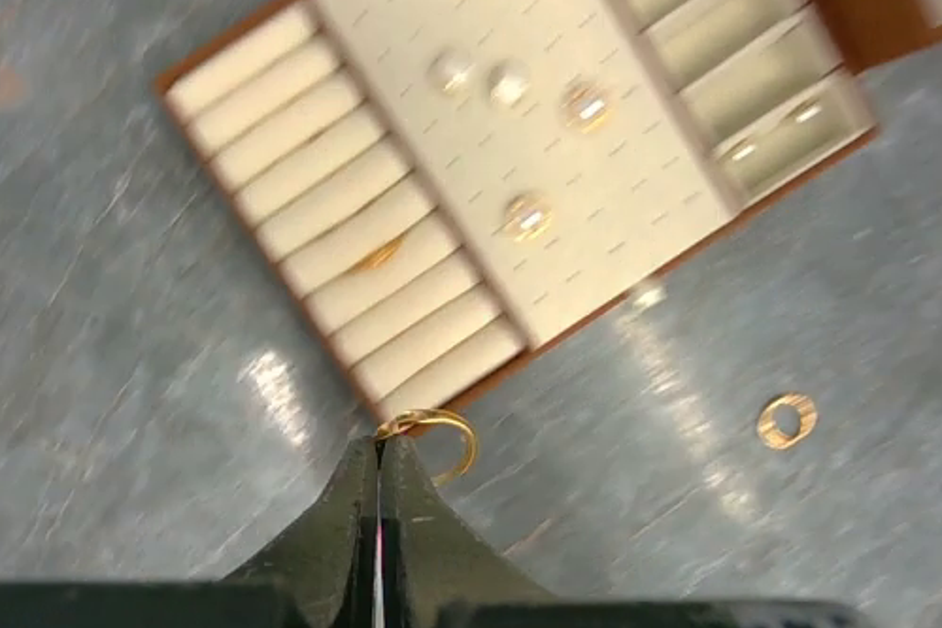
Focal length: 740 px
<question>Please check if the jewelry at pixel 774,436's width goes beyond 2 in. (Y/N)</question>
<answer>N</answer>
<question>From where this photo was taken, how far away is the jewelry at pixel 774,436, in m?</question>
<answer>0.305 m</answer>
